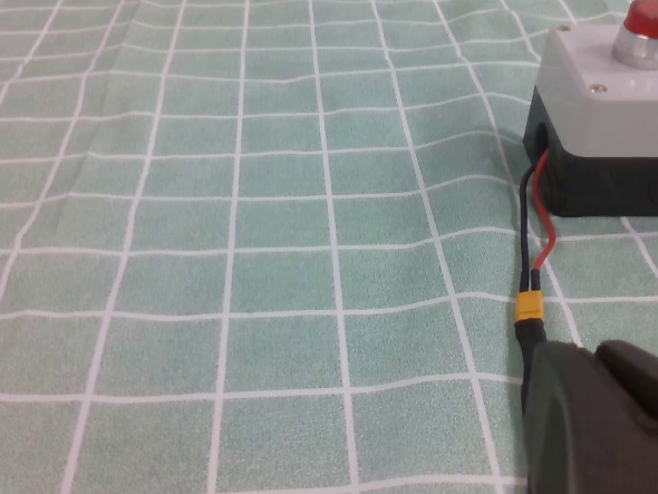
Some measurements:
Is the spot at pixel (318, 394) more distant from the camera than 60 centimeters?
no
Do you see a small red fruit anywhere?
no
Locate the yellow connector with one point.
(528, 309)
